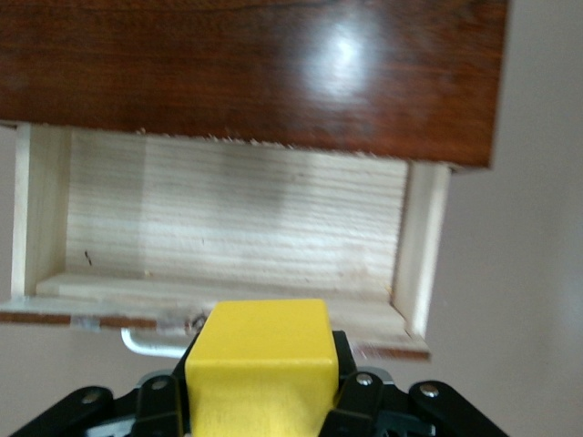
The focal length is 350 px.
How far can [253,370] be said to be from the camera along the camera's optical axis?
111 millimetres

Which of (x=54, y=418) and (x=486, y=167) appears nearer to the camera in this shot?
(x=54, y=418)

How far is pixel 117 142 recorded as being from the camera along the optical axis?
30.5 centimetres

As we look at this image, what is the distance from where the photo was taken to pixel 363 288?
325mm

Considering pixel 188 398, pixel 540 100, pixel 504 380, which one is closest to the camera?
pixel 188 398

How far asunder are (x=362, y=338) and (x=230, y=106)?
0.628ft

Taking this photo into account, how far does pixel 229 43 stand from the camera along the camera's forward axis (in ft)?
0.72

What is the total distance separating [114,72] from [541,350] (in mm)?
566

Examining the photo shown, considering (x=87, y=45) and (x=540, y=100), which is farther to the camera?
(x=540, y=100)

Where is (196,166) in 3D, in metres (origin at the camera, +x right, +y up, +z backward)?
(-0.086, 0.047, -0.310)

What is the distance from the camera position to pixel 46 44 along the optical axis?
0.22 m

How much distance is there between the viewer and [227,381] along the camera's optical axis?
0.365 feet

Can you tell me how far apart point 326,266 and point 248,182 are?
10.3 cm

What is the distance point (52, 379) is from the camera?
43.6 cm

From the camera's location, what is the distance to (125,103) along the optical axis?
0.22 metres

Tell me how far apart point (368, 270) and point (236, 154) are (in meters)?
0.16

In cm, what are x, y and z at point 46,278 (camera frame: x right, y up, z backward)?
(-20.6, -4.8, -29.1)
